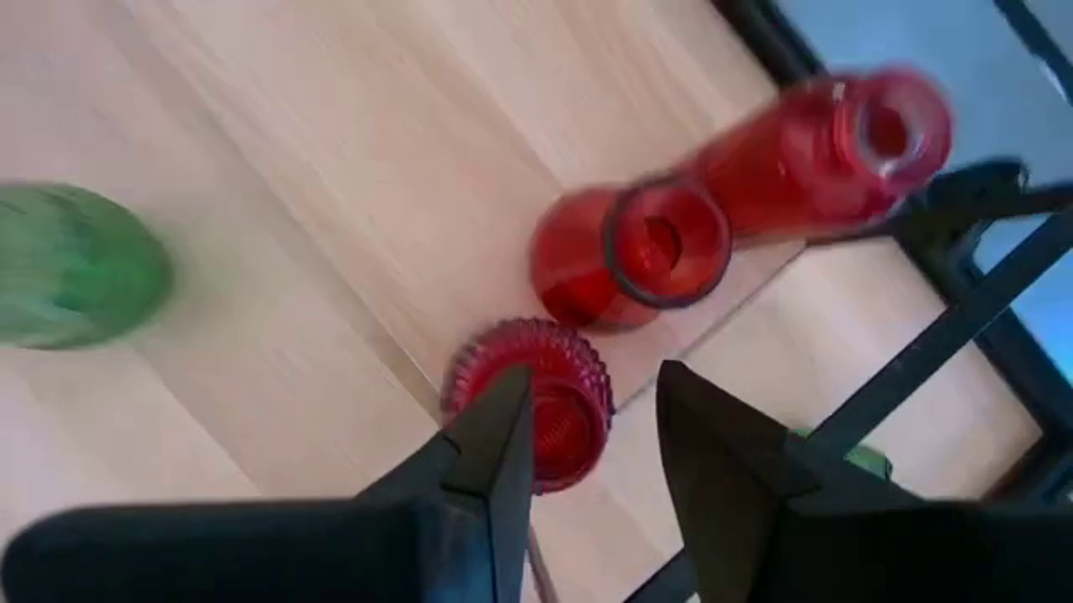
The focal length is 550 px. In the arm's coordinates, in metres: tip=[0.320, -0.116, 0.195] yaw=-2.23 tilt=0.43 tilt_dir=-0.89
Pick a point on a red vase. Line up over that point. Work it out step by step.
Red vase: at (631, 243)
Spot straight below the gripper: (520, 354)
Gap right in the image: about 0.028 m
Gap up in the image: about 0.043 m
Image right, in the arm's axes = (cos(yaw), sin(yaw)) = (cos(-2.23), sin(-2.23)) = (-0.612, -0.790)
Image up, in the arm's axes = (-sin(yaw), cos(yaw)) = (0.790, -0.612)
Move = gap right * image right + gap up * image up = 0.028 * (-0.612, -0.790) + 0.043 * (0.790, -0.612) = (0.017, -0.048) m
New position = tip + move = (0.320, -0.116) + (0.017, -0.048) = (0.337, -0.164) m
Length of the move = sqrt(0.017^2 + (-0.048)^2) = 0.051 m
Lined up before the move (within 0.02 m)? 0.051 >= 0.02, so no
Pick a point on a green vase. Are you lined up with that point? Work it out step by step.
Green vase: at (84, 260)
Spot straight below the gripper: (520, 354)
Gap right in the image: about -0.183 m
Gap up in the image: about 0.043 m
Image right, in the arm's axes = (cos(yaw), sin(yaw)) = (cos(-2.23), sin(-2.23)) = (-0.612, -0.790)
Image up, in the arm's axes = (-sin(yaw), cos(yaw)) = (0.790, -0.612)
Move = gap right * image right + gap up * image up = -0.183 * (-0.612, -0.790) + 0.043 * (0.790, -0.612) = (0.146, 0.118) m
New position = tip + move = (0.320, -0.116) + (0.146, 0.118) = (0.466, 0.002) m
Length of the move = sqrt(0.146^2 + 0.118^2) = 0.188 m
Lined up (within 0.02 m)? 0.188 >= 0.02, so no
